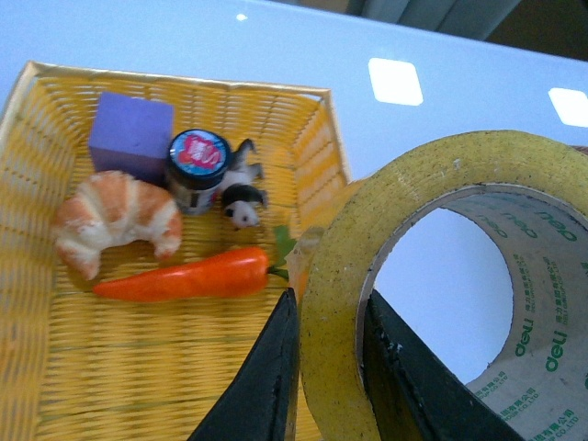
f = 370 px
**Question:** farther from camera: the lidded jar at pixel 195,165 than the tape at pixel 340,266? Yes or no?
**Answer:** Yes

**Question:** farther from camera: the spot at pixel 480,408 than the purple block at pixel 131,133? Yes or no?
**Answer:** No

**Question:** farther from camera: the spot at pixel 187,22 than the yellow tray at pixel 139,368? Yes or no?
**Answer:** Yes

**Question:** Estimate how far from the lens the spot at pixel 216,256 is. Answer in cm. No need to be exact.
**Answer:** It's roughly 31 centimeters from the lens.

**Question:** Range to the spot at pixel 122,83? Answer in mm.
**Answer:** It's 329 millimeters away.

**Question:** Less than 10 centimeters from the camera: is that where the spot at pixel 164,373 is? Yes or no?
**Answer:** No

